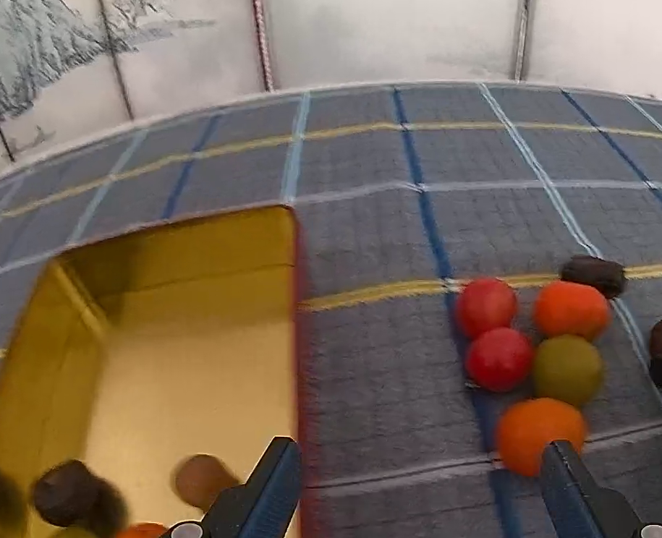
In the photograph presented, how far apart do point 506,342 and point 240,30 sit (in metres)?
0.826

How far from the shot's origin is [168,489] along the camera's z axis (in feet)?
0.610

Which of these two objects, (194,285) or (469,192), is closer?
(194,285)

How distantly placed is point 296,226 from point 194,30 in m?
0.815

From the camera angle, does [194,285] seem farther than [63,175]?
No

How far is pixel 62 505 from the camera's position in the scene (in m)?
0.158

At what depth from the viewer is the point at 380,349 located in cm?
22.7

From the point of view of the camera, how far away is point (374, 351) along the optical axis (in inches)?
8.92

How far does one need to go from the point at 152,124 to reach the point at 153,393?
41.0 cm

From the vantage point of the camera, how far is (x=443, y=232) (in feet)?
0.945

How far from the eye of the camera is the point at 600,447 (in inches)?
6.57

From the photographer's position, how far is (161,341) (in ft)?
0.829

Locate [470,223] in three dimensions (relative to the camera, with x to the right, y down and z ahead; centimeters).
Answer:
(9.4, -3.3, 29.3)

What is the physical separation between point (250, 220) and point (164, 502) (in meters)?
0.157

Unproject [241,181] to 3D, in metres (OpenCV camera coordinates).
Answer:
(-0.078, -0.076, 0.372)

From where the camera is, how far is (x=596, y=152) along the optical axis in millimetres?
355

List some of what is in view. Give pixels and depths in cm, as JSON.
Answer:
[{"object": "dark fruit", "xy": [592, 274], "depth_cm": 21.2}, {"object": "orange fruit", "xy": [570, 310], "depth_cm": 19.0}, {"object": "gold tin", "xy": [56, 346], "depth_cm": 24.7}]

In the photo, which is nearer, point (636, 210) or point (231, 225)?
point (231, 225)
